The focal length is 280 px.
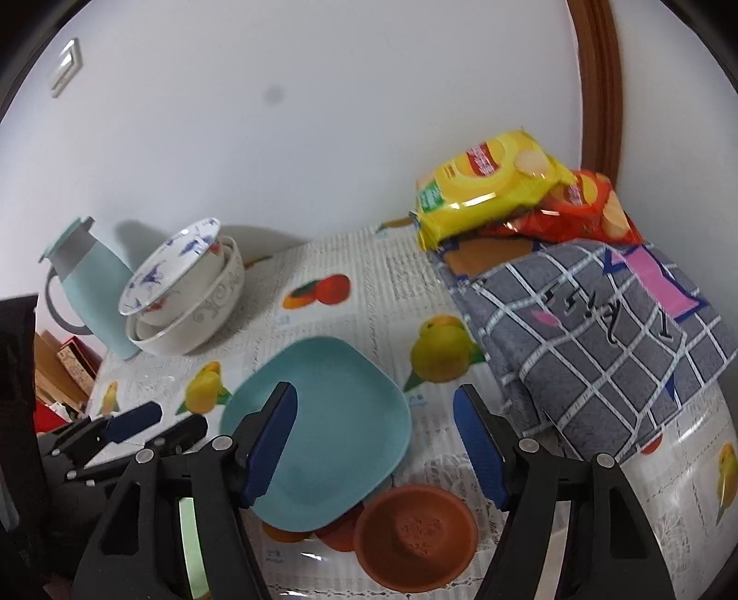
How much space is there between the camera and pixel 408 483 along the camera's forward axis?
0.173m

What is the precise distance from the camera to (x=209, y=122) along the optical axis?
10.58 inches

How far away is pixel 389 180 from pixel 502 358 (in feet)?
0.981

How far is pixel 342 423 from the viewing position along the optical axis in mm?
209

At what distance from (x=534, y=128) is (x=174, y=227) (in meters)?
0.598

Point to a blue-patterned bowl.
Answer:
(175, 273)

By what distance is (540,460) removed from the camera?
66 mm

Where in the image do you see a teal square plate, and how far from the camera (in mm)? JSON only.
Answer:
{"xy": [332, 429], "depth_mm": 209}

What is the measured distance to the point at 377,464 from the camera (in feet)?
0.590

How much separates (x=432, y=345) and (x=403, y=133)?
0.287 meters

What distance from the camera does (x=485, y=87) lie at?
11.11 inches

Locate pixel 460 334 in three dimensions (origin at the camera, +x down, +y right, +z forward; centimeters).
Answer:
(1.7, 7.5, 24.0)

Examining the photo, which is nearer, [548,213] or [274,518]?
[274,518]

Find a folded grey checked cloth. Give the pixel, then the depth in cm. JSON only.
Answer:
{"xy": [595, 337], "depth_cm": 17.4}

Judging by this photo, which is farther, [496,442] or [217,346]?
[217,346]

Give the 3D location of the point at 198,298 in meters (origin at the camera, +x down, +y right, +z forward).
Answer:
(-0.018, -0.203, 0.281)

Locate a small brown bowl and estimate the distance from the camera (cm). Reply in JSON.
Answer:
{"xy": [415, 536], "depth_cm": 14.2}

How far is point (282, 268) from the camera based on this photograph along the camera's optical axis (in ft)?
1.263

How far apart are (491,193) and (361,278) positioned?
17.4 cm

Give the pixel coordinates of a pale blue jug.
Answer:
(88, 286)

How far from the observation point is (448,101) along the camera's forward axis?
29.9 centimetres
